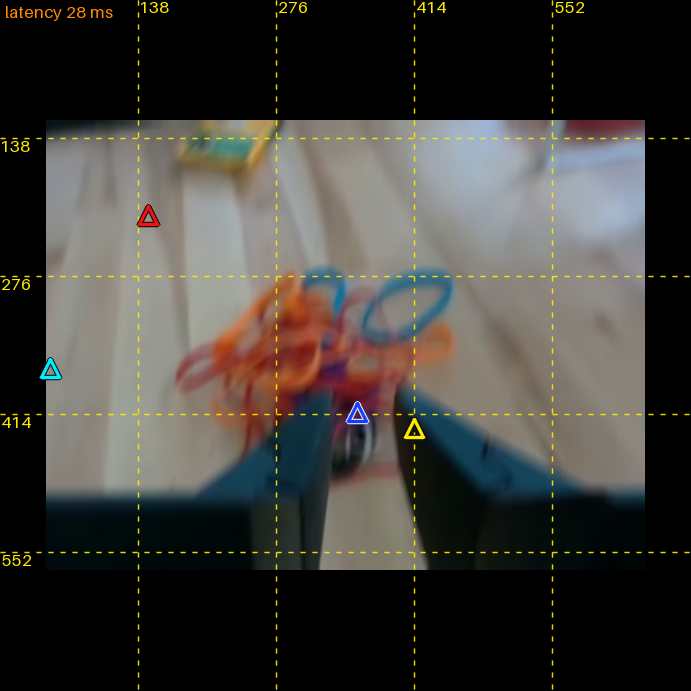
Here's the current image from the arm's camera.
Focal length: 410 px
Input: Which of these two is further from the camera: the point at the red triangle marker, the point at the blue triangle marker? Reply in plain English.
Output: The point at the red triangle marker is the more distant one.
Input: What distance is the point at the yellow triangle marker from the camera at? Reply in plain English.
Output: Roughly 87 mm.
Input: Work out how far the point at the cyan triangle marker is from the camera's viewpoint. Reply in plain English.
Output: About 238 mm from the camera.
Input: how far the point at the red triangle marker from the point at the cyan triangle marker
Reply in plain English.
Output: Close to 150 mm.
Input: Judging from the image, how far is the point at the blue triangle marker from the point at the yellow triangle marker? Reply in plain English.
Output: Roughly 112 mm in a straight line.
